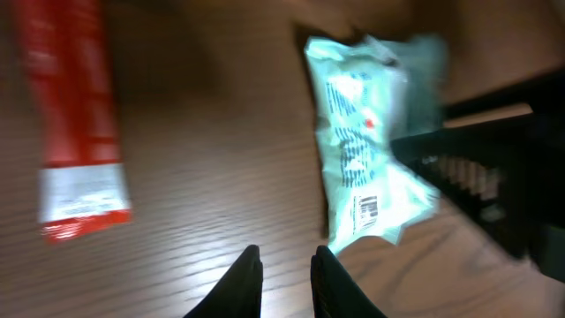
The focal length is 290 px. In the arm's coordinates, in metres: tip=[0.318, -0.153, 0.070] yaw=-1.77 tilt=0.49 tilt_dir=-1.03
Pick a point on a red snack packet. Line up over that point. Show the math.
Red snack packet: at (85, 202)
Spot straight below the gripper: (232, 199)
Gap right in the picture ≈ -0.071 m
Gap up in the picture ≈ 0.008 m
Picture right, in the arm's axes = (cos(yaw), sin(yaw)) = (cos(-1.77), sin(-1.77)) = (-0.198, -0.980)
Picture up, in the arm's axes = (-sin(yaw), cos(yaw)) = (0.980, -0.198)
Move = gap right * picture right + gap up * picture up = -0.071 * (-0.198, -0.980) + 0.008 * (0.980, -0.198) = (0.022, 0.068) m
Target = tip + move = (0.318, -0.153) + (0.022, 0.068) = (0.340, -0.085) m
Distance to move = sqrt(0.022^2 + 0.068^2) = 0.071 m
Lined up to begin with (within 0.02 m)? 0.071 >= 0.02, so no
